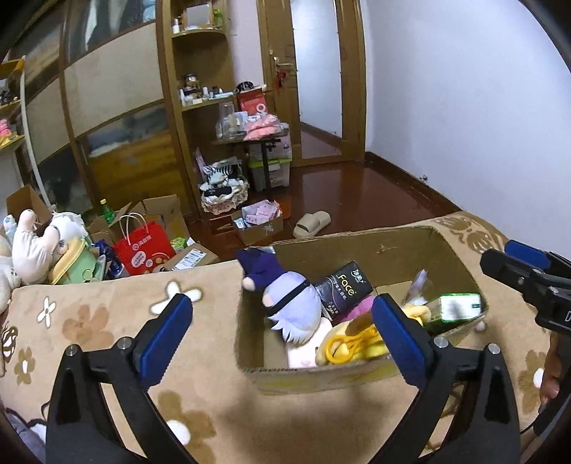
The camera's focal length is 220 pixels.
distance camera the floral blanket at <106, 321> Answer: 0.279m
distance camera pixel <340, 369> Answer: 0.140m
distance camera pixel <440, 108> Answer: 0.990m
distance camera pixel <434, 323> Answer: 0.156m
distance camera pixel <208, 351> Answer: 0.251m
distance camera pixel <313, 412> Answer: 0.181m
